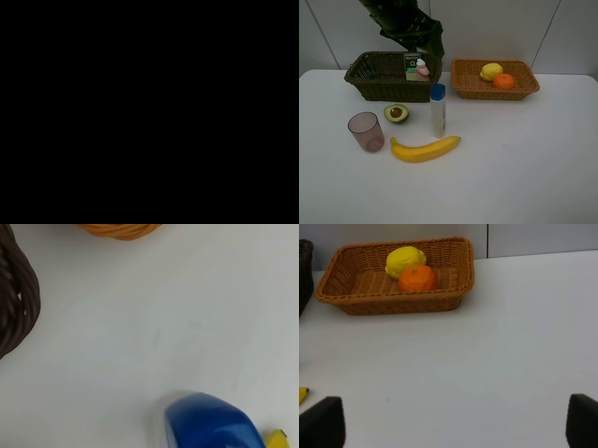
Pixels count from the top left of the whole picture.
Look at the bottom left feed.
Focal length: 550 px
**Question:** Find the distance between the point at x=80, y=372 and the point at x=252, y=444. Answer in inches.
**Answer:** about 7 in

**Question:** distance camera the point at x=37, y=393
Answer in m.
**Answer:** about 0.36 m

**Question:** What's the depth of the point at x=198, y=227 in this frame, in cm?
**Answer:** about 39 cm

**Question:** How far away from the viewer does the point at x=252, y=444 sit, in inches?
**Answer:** about 9 in

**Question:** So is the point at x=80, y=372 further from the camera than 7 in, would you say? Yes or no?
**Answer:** yes

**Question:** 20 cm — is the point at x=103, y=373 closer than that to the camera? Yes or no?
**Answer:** no

